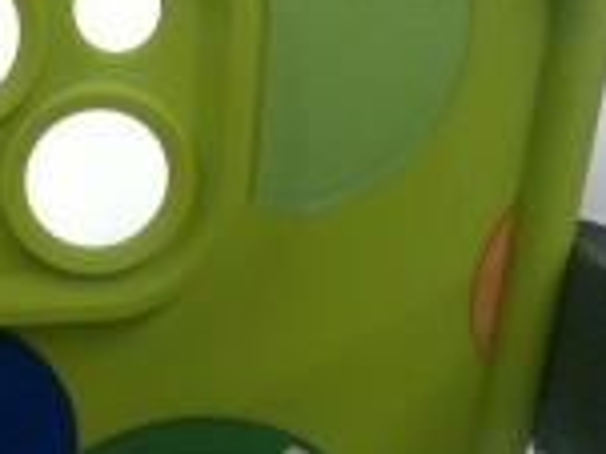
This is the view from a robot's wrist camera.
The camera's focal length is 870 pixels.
The spot at pixel <555, 218> is how far from the camera in cm? -> About 8.6cm
How far back from the lens is the spot at pixel <415, 259> in cm? -> About 8.5cm
In this picture, how far from the camera is the spot at pixel <559, 383> in cm? -> About 9.1cm
Judging from the image, how far is the spot at pixel <415, 259> from the spot at pixel <110, 451> in cm? -> About 3.4cm
What is the depth value of the spot at pixel <511, 206> in cm? -> About 8.6cm
How far off is the spot at pixel <190, 331> from whoever took this picture in cm? -> About 8.2cm
